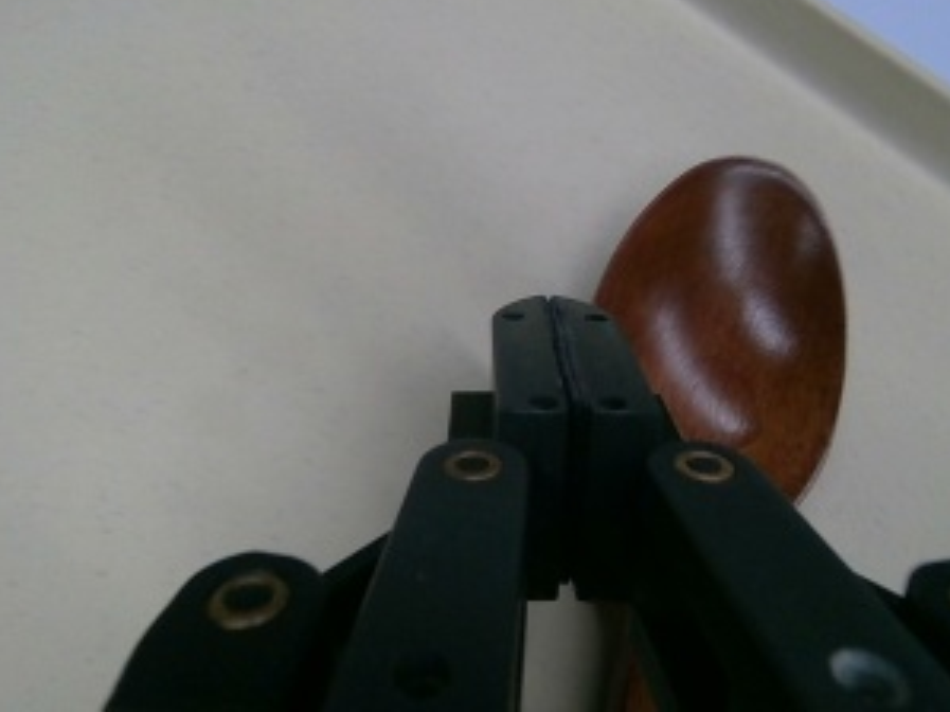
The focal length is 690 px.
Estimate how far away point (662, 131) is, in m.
0.144
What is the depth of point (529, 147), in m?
0.140
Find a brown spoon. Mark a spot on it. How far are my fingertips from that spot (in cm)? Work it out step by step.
Where the fingertips would meet: pixel (542, 383), depth ~ 11.2 cm
Brown spoon: pixel (719, 290), depth ~ 9.9 cm
Ahead = object depth - fingertip depth = 9.9 - 11.2 = -1.3 cm
Right of the fingertips ~ 2.4 cm
Down from the fingertips ~ -1.4 cm
Distance = sqrt(ahead**2 + right**2 + down**2) = sqrt((-1.3)**2 + 2.4**2 + (-1.4)**2) = 3.1 cm
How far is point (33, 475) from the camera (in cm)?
10.9
